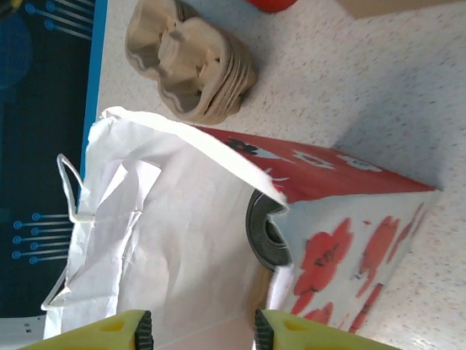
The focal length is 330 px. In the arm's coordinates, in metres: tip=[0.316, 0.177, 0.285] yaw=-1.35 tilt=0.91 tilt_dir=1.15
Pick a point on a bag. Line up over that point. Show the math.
Bag: at (349, 242)
Spot straight below the gripper: (307, 289)
Error right in the image ≈ 0.004 m
Error up in the image ≈ 0.017 m
Image right, in the arm's axes = (cos(yaw), sin(yaw)) = (cos(-1.35), sin(-1.35)) = (0.219, -0.976)
Image up, in the arm's axes = (-sin(yaw), cos(yaw)) = (0.976, 0.219)
Move = error right · image right + error up · image up = 0.004 · (0.219, -0.976) + 0.017 · (0.976, 0.219) = (0.017, 0.000) m
New position = tip + move = (0.316, 0.177) + (0.017, 0.000) = (0.333, 0.177) m
Distance to move = √(0.017² + 0.000²) = 0.017 m
Already lined up (within 0.02 m)? 0.017 < 0.02, so yes
